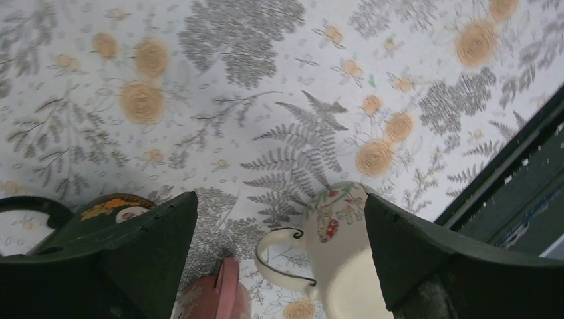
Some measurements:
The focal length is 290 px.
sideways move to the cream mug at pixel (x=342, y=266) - right 45 mm
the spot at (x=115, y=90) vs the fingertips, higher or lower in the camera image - higher
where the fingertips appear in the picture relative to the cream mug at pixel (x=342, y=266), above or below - above
